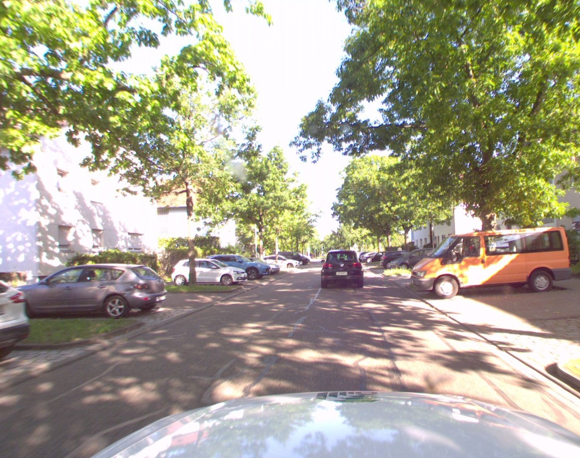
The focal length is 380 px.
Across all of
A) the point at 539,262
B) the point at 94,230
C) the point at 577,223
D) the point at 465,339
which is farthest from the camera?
the point at 94,230

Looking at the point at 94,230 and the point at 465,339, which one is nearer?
the point at 465,339

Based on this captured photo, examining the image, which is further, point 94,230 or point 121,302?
point 94,230

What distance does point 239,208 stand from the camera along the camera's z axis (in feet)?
93.3

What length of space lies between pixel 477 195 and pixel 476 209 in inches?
43.7

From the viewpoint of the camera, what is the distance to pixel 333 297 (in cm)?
1259

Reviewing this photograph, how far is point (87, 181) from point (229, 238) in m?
26.8

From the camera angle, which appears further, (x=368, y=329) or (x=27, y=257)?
(x=27, y=257)

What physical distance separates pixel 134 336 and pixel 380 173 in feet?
90.9

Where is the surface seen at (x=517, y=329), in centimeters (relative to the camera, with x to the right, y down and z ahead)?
(422, 183, 632)

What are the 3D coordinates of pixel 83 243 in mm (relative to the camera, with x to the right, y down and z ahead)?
(-10629, 806, 21475)

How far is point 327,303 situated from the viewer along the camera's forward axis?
36.2ft

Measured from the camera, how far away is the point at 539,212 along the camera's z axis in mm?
14224

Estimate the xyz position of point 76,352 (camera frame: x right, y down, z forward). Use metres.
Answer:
(-3.69, 2.17, 7.11)

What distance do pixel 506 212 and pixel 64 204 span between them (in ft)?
67.9

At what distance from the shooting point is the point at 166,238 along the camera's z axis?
3496cm

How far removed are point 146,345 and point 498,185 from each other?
11691 millimetres

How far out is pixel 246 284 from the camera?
20.9 meters

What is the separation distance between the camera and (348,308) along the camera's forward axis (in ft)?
32.2

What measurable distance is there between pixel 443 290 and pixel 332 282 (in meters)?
5.27

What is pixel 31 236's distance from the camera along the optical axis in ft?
61.0

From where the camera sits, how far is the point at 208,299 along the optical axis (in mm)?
14187

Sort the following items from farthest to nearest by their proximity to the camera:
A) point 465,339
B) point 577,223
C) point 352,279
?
point 577,223 > point 352,279 > point 465,339
